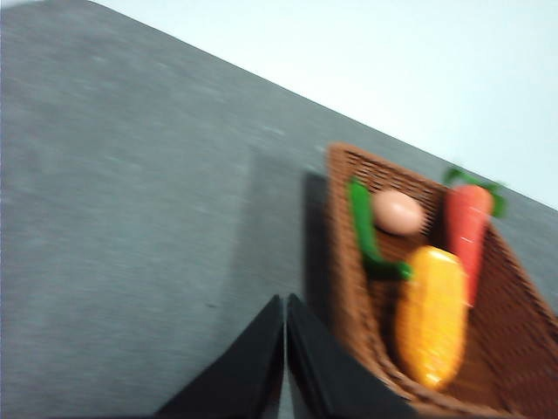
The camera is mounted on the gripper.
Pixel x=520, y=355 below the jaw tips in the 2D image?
Yes

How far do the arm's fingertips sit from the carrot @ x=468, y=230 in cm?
32.0

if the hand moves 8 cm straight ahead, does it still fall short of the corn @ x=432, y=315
Yes

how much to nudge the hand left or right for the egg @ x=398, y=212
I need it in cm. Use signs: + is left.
-11.2

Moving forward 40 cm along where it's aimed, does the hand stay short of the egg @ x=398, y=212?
No

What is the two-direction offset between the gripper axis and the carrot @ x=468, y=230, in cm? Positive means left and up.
(-17.8, -8.4)

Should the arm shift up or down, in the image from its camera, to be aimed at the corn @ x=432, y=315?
down

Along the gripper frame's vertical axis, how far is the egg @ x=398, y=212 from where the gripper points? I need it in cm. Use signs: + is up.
-7.0

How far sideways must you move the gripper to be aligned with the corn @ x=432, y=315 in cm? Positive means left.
-9.6

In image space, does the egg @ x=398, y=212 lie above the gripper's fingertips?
Yes

